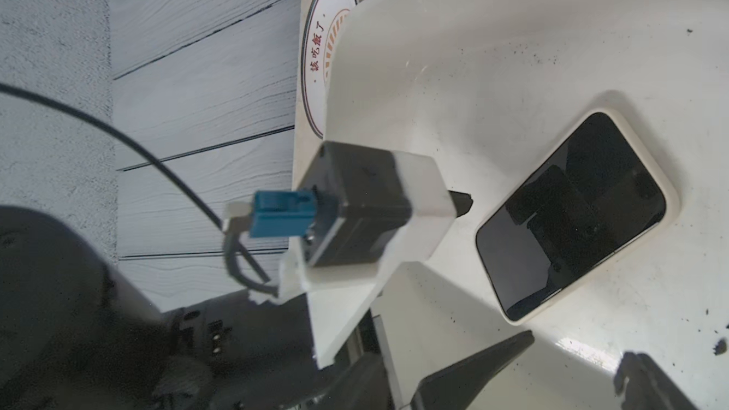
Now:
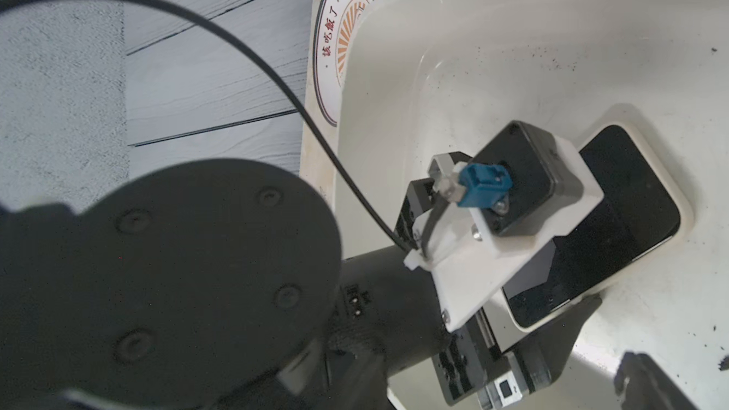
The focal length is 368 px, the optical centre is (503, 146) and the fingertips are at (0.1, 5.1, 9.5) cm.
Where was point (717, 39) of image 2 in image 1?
[693, 19]
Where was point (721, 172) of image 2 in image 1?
[704, 152]
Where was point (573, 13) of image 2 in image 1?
[551, 6]
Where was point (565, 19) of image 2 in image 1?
[544, 13]
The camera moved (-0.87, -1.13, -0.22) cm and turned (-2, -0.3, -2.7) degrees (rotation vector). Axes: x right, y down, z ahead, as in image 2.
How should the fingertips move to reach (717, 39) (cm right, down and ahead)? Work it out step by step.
In image 1: (693, 19)
Lens distortion: small, but non-square pixels can throw off triangulation
Estimated depth: about 18.6 cm
Right of the camera: about 10.8 cm
Down from the camera: about -5.1 cm
From the fingertips = (right, down, depth) - fingertips = (10.8, -5.1, 18.6) - (0.1, 5.1, 9.5) = (10.7, -10.2, 9.1) cm
Is that point where the fingertips would close? no
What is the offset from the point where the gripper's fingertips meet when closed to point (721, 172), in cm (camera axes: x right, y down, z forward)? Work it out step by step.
In image 1: (704, 152)
Lens distortion: small
Corrected for the turn = (704, 152) rotated by (2, 0.3, 2.7) degrees = (706, 149)
Shift in y = 149 - 172 = -23 px
Pixels from centre = 149 - 146 = 3 px
Depth = (focal length * move down - pixels from centre * move ahead) / shift = (368 * (-1.13) - 3 * (-0.22)) / (-23) = (-415.84 - (-0.66)) / (-23) = -415.18 / (-23) = 18.1 cm
Right of the camera = (x - centre x) * depth / focal length = (721 - 503) * 18.1 / 368 = 10.7 cm
Down from the camera = (y - centre y) * depth / focal length = (172 - 146) * 18.1 / 368 = 1.3 cm
From the fingertips = (right, down, depth) - fingertips = (10.7, 1.3, 18.1) - (0.1, 5.1, 9.5) = (10.6, -3.8, 8.6) cm
Is that point where the fingertips would close? no
